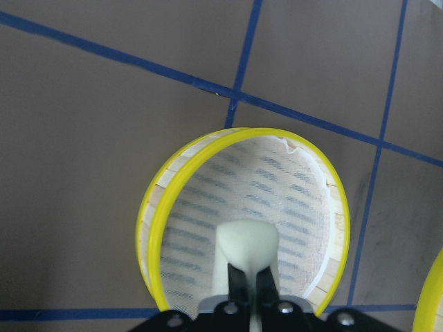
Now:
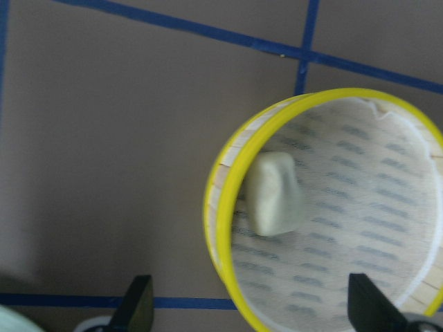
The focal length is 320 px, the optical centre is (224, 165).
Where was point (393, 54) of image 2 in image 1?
[305, 101]
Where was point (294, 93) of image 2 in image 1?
[224, 126]
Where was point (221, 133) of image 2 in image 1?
[158, 156]
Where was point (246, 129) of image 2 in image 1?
[181, 155]
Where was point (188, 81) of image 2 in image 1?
[131, 108]
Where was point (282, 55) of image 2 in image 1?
[217, 94]
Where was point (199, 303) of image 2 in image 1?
[126, 314]
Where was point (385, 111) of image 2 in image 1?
[294, 146]
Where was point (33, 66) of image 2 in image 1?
out of view
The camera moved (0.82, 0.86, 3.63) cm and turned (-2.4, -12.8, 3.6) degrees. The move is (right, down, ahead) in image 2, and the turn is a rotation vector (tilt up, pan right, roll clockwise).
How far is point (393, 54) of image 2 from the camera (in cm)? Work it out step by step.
In image 1: (305, 101)
Lens distortion: small
Corrected for the turn = (305, 101) rotated by (2.4, 12.8, -3.6) degrees = (383, 73)
Disparity in y = 73 - 54 = 19 px
Pixels from centre = 73 - 165 = -92 px
Depth = (focal length * move down - pixels from centre * move ahead) / disparity = (320 * 0.86 - (-92) * 3.63) / 19 = (275.2 - (-333.96)) / 19 = 609.16 / 19 = 32.1 cm
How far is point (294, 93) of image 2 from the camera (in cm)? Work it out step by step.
In image 1: (224, 126)
Lens distortion: small
Corrected for the turn = (224, 126) rotated by (2.4, 12.8, -3.6) degrees = (294, 109)
Disparity in y = 109 - 93 = 16 px
Pixels from centre = 109 - 165 = -56 px
Depth = (focal length * move down - pixels from centre * move ahead) / disparity = (320 * 0.86 - (-56) * 3.63) / 16 = (275.2 - (-203.28)) / 16 = 478.48 / 16 = 29.9 cm
